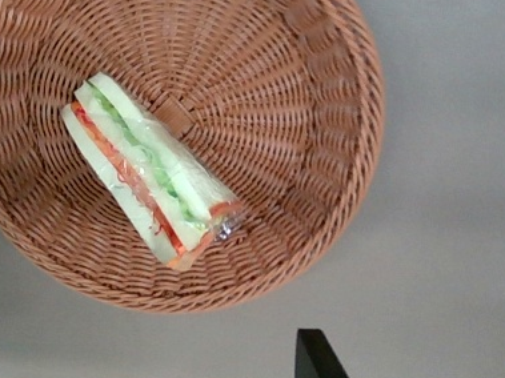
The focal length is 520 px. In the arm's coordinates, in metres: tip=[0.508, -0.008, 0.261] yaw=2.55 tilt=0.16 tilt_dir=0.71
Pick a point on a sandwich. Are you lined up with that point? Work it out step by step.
Sandwich: at (151, 171)
Going straight down, the gripper lands at: (176, 170)
Error right in the picture ≈ -0.016 m
Error up in the picture ≈ -0.001 m
Picture right, in the arm's axes = (cos(yaw), sin(yaw)) = (cos(2.55), sin(2.55)) = (-0.830, 0.558)
Picture up, in the arm's axes = (-sin(yaw), cos(yaw)) = (-0.558, -0.830)
Move = error right * picture right + error up * picture up = -0.016 * (-0.830, 0.558) + (-0.001) * (-0.558, -0.830) = (0.014, -0.008) m
Goal = tip + move = (0.508, -0.008) + (0.014, -0.008) = (0.522, -0.016) m
Length of the move = sqrt(0.014^2 + (-0.008)^2) = 0.016 m
Lined up (within 0.02 m)? 0.016 < 0.02, so yes
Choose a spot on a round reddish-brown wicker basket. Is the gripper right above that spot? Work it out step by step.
Round reddish-brown wicker basket: at (289, 17)
Going straight down, the gripper lands at: (176, 170)
Error right in the picture ≈ 0.077 m
Error up in the picture ≈ 0.088 m
Picture right, in the arm's axes = (cos(yaw), sin(yaw)) = (cos(2.55), sin(2.55)) = (-0.830, 0.558)
Picture up, in the arm's axes = (-sin(yaw), cos(yaw)) = (-0.558, -0.830)
Move = error right * picture right + error up * picture up = 0.077 * (-0.830, 0.558) + 0.088 * (-0.558, -0.830) = (-0.113, -0.030) m
Goal = tip + move = (0.508, -0.008) + (-0.113, -0.030) = (0.395, -0.038) m
Length of the move = sqrt((-0.113)^2 + (-0.030)^2) = 0.117 m
Lined up (within 0.02 m)? 0.117 >= 0.02, so no
